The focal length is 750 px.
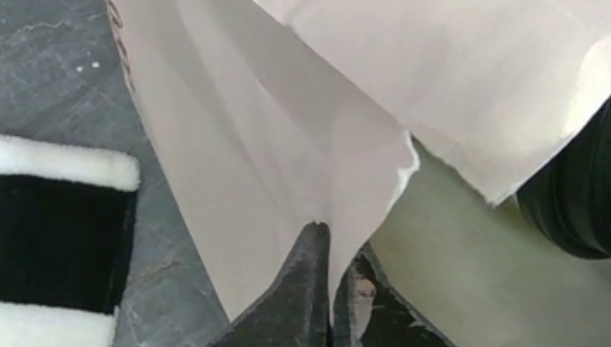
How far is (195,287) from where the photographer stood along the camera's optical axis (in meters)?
0.341

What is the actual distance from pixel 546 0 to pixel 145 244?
0.271 metres

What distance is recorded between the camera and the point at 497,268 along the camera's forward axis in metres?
0.238

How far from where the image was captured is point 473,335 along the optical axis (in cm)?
22.9

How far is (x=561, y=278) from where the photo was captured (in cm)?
23.1

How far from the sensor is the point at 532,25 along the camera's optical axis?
0.094 meters

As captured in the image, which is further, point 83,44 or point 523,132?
point 83,44

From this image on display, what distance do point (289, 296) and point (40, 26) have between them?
0.285m

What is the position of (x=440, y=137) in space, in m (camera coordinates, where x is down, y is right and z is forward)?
(-0.005, 0.018, 0.096)

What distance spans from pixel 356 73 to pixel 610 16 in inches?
1.50

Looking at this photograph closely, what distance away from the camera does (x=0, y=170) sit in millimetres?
319

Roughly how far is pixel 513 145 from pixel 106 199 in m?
0.265

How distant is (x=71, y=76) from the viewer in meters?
0.348

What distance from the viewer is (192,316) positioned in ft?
1.108

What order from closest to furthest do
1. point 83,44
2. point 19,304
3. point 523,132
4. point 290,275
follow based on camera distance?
point 523,132
point 290,275
point 19,304
point 83,44

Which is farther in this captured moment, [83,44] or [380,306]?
[83,44]

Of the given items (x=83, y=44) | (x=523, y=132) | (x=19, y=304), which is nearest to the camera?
(x=523, y=132)

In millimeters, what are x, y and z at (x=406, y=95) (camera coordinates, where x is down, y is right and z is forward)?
(-11, 14, 103)

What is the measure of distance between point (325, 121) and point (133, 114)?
24.0cm

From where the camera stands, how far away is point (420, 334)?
0.299 ft

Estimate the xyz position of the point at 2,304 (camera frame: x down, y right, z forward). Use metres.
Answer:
(0.054, -0.125, 0.316)

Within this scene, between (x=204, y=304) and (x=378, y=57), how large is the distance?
249 mm
